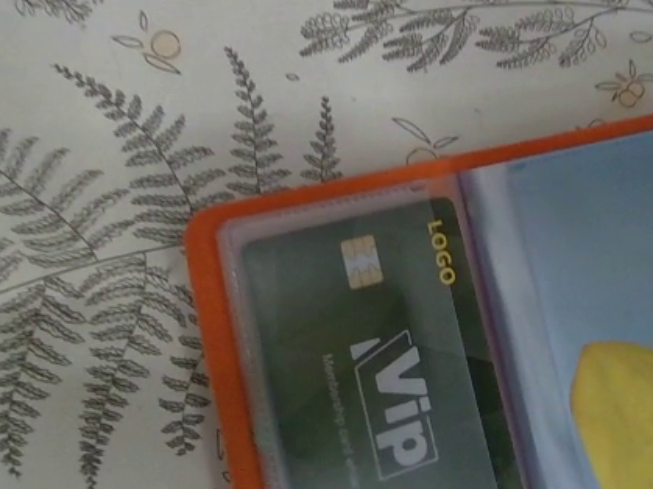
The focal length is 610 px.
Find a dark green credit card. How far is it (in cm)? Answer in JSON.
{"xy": [388, 427], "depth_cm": 13.5}
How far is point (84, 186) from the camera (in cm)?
15.0
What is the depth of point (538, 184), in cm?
14.7
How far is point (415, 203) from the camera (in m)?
0.145
